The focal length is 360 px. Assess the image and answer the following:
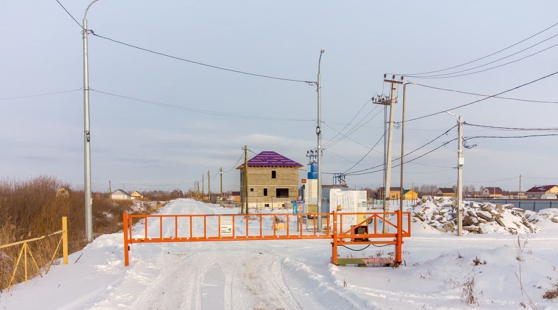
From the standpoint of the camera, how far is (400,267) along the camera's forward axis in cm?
1026

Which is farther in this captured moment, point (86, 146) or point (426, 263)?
point (86, 146)

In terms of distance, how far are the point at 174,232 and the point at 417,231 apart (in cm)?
1511

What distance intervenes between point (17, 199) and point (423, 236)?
21.3 meters

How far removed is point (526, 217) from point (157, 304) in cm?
3045

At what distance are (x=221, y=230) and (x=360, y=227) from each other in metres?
4.57

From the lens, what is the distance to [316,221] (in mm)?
24837

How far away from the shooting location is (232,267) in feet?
37.0

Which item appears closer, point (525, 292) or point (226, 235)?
point (525, 292)

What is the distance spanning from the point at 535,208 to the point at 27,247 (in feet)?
159

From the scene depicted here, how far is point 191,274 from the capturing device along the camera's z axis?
33.6 feet

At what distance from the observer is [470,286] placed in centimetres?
717

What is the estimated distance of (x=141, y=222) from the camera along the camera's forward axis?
109 ft

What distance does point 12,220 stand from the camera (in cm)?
1680

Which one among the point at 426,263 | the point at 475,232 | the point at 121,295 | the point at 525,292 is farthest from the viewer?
the point at 475,232

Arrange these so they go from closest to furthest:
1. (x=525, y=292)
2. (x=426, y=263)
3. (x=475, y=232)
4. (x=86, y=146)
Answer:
(x=525, y=292) < (x=426, y=263) < (x=86, y=146) < (x=475, y=232)

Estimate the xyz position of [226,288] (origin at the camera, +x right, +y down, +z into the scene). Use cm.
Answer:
(-126, 319, 870)

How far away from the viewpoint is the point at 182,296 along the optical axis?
26.3 feet

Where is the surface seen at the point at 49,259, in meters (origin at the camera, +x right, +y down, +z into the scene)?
(-7.11, 3.24, 11.28)

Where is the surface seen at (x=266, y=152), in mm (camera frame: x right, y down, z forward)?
(-1861, -310, 52439)

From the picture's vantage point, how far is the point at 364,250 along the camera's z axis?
14241mm

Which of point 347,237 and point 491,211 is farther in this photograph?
point 491,211

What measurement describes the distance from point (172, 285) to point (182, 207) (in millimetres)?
48412
